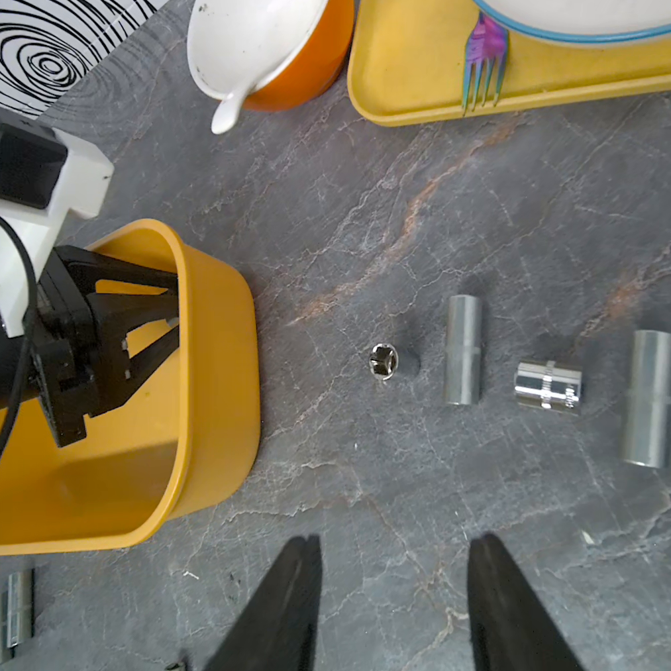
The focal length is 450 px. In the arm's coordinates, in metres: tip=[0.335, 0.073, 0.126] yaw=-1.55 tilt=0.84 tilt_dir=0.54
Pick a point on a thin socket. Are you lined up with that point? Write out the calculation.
Thin socket: pixel (650, 397)
Spot straight below the gripper: (526, 488)
Error right in the picture: about 0.051 m
Error up in the picture: about 0.035 m
Picture right, in the arm's axes = (cos(yaw), sin(yaw)) = (cos(-1.55), sin(-1.55)) = (0.021, -1.000)
Picture up, in the arm's axes = (-sin(yaw), cos(yaw)) = (1.000, 0.021)
Move = error right * picture right + error up * picture up = 0.051 * (0.021, -1.000) + 0.035 * (1.000, 0.021) = (0.036, -0.050) m
New position = tip + move = (0.335, 0.073) + (0.036, -0.050) = (0.371, 0.023) m
Distance to move = sqrt(0.036^2 + (-0.050)^2) = 0.062 m
Lined up (within 0.02 m)? 0.062 >= 0.02, so no
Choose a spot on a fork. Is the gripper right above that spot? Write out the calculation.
Fork: pixel (491, 38)
Spot straight below the gripper: (526, 488)
Error right in the picture: about -0.003 m
Error up in the picture: about 0.211 m
Picture right, in the arm's axes = (cos(yaw), sin(yaw)) = (cos(-1.55), sin(-1.55)) = (0.021, -1.000)
Picture up, in the arm's axes = (-sin(yaw), cos(yaw)) = (1.000, 0.021)
Move = error right * picture right + error up * picture up = -0.003 * (0.021, -1.000) + 0.211 * (1.000, 0.021) = (0.211, 0.007) m
New position = tip + move = (0.335, 0.073) + (0.211, 0.007) = (0.546, 0.080) m
Distance to move = sqrt(0.211^2 + 0.007^2) = 0.211 m
Lined up (within 0.02 m)? 0.211 >= 0.02, so no
